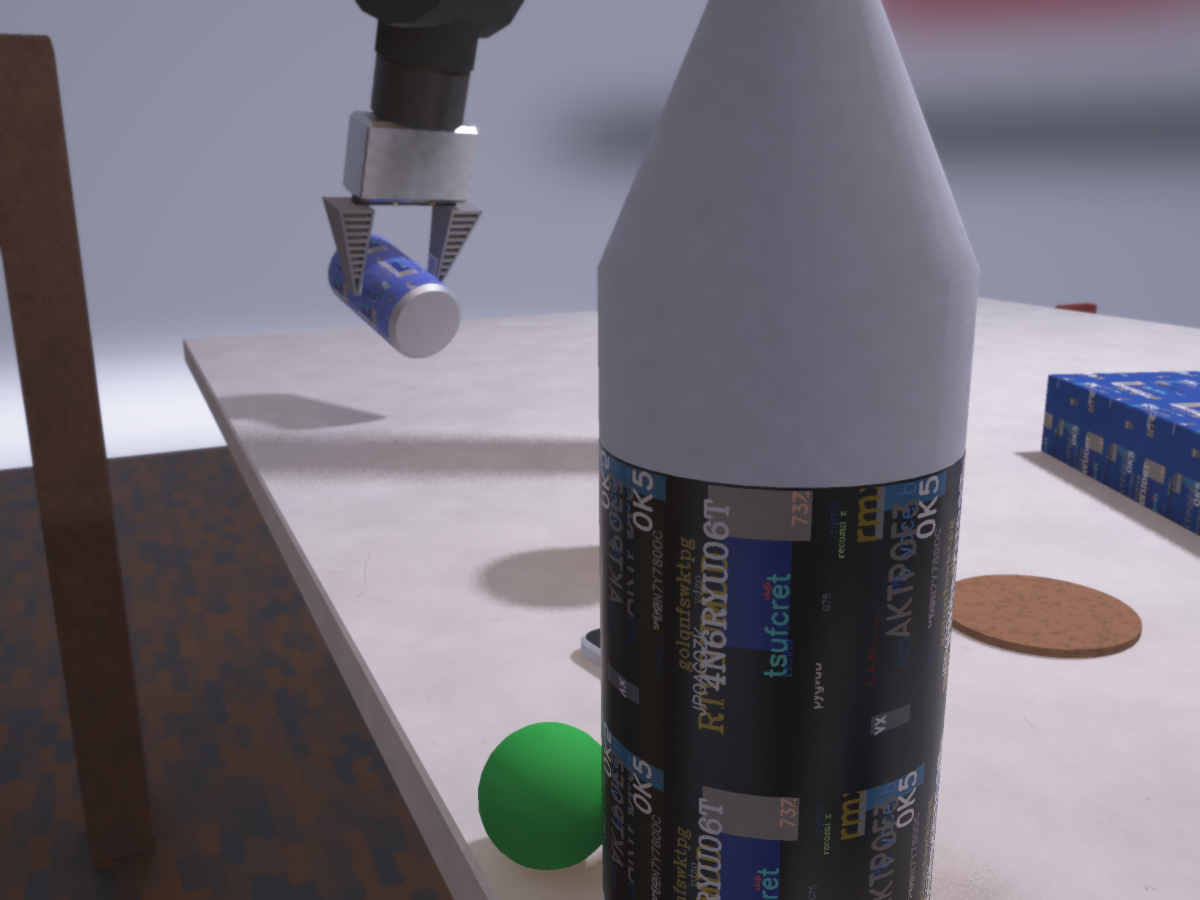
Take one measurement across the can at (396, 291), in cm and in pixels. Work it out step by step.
Real size ≈ 6.3 cm
Edge pixels: (370, 326), (417, 264)
Size in pixels = √((417 − 370)² + (326 − 264)²) = 78 px
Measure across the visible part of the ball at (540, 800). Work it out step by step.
Real size ≈ 4.1 cm
Edge pixels: (540, 722), (540, 869)
Size in pixels = 869 − 722 = 147 px
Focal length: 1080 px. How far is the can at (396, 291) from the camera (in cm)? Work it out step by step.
Depth = focal length × real size ÷ size in pixels = 1080 × 6.3 ÷ 78 = 87.2 cm
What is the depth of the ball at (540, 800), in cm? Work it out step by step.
Depth = focal length × real size ÷ size in pixels = 1080 × 4.1 ÷ 147 = 30.1 cm
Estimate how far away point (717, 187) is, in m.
0.191
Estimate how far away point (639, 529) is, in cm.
21.1
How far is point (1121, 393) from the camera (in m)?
0.714
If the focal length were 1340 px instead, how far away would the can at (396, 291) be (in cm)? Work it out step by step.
Depth = focal length × real size ÷ size in pixels = 1340 × 6.3 ÷ 78 = 108.2 cm
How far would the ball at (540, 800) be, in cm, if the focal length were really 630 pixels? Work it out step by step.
Depth = focal length × real size ÷ size in pixels = 630 × 4.1 ÷ 147 = 17.6 cm
